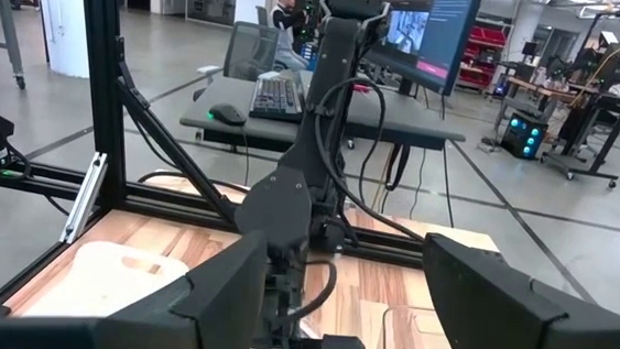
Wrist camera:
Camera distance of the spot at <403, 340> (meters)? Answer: around 0.49 meters
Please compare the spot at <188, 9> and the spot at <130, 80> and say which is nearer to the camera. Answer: the spot at <130, 80>
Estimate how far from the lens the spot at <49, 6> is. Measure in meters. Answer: around 3.61 meters
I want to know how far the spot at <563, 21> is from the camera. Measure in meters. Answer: around 4.60 meters
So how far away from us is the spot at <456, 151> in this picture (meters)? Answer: around 4.27 meters
